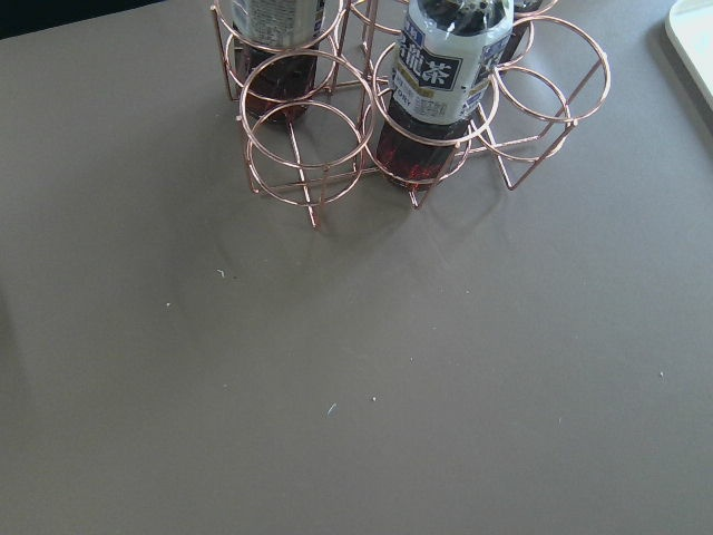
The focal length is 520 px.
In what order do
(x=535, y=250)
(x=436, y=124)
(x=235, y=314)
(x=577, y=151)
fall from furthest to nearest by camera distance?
(x=577, y=151), (x=535, y=250), (x=235, y=314), (x=436, y=124)

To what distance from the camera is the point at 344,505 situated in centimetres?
37.2

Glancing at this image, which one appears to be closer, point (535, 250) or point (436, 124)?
point (436, 124)

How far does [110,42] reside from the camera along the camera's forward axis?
45.6cm

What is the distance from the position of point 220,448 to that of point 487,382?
209 mm

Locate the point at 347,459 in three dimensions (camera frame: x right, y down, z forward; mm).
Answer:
(-7, 139, 381)

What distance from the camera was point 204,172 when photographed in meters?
0.432

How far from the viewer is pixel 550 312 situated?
437 millimetres

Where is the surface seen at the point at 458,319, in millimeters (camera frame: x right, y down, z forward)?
(83, 40, 423)

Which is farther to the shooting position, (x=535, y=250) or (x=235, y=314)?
(x=535, y=250)

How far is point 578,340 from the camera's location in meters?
0.433

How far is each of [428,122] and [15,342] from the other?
337 millimetres

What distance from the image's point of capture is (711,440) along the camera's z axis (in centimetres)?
42.1

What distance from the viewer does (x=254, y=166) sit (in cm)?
43.7

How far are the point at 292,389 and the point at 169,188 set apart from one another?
0.191 m

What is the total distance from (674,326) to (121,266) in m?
0.461

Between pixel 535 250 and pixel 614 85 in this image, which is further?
pixel 614 85

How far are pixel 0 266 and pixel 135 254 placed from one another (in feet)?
0.321

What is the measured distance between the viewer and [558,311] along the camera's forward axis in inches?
17.23

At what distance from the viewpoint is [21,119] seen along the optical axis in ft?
1.398

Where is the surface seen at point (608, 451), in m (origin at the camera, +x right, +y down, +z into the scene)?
(0.199, 0.143, 0.408)

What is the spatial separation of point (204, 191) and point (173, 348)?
130mm

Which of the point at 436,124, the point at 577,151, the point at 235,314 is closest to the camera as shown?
the point at 436,124
